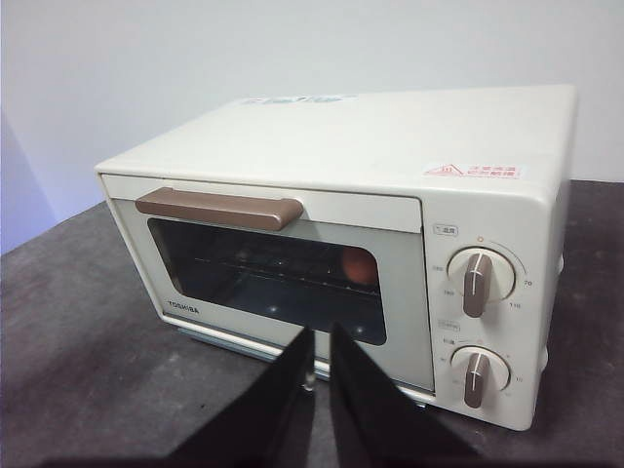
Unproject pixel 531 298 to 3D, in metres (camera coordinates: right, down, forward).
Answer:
(0.116, 0.036, 0.242)

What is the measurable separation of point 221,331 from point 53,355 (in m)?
0.217

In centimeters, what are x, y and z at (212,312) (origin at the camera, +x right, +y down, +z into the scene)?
(-10.4, 7.7, 42.5)

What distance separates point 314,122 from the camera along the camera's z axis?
0.387 metres

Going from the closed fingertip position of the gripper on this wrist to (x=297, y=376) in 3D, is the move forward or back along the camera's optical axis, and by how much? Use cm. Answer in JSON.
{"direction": "back", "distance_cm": 3.3}

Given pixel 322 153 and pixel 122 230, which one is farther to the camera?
pixel 122 230

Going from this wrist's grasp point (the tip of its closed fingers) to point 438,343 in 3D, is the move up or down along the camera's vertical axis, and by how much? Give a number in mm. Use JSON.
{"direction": "down", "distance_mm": 44}

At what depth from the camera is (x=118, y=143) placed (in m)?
1.085

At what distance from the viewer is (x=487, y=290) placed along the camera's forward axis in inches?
9.52

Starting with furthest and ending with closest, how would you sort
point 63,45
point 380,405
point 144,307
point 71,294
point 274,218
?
point 63,45 > point 71,294 > point 144,307 > point 274,218 > point 380,405

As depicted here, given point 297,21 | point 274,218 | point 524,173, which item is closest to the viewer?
point 524,173

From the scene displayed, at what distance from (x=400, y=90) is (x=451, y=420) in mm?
515

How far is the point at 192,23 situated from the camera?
2.639 feet

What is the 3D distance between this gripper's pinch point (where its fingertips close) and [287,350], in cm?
2.1

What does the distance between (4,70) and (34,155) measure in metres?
0.247

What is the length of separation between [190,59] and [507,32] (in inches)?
22.27

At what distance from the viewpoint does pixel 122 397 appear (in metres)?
0.423

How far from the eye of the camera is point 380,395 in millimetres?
82

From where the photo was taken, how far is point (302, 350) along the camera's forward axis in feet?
0.338

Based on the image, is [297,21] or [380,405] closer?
[380,405]

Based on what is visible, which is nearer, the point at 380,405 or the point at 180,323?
the point at 380,405

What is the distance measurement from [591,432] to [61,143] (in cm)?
130.7

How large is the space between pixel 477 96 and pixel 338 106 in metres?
0.124

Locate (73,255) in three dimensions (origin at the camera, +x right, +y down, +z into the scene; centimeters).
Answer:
(-39.3, 3.7, 70.6)

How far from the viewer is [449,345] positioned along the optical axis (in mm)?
289

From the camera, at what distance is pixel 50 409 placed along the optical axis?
42.5cm

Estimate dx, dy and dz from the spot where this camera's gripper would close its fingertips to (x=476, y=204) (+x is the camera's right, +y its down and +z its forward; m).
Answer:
(0.081, -0.044, 0.107)
